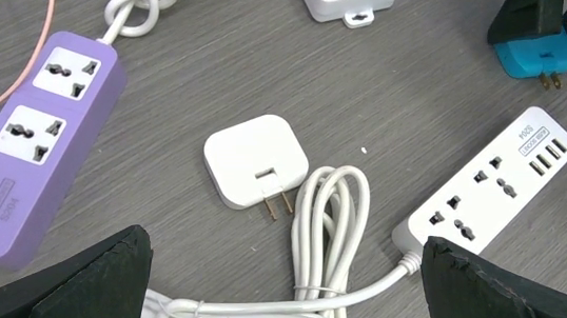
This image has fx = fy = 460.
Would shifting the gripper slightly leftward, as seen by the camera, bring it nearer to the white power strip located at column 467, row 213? no
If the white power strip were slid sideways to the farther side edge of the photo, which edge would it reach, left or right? left
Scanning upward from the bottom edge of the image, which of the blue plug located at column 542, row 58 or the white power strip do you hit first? the white power strip
